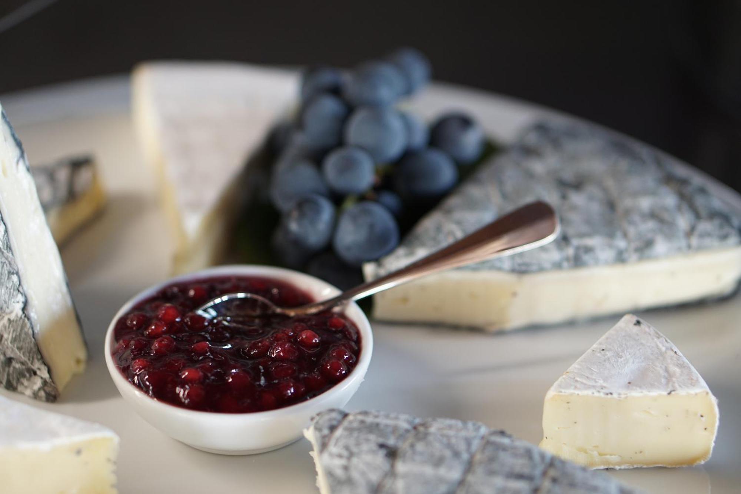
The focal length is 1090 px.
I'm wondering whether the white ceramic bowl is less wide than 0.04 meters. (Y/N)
N.
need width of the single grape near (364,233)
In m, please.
0.02
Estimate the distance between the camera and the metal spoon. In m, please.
0.35
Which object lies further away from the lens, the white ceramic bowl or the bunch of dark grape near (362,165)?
bunch of dark grape
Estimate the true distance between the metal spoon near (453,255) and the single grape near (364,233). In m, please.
0.03
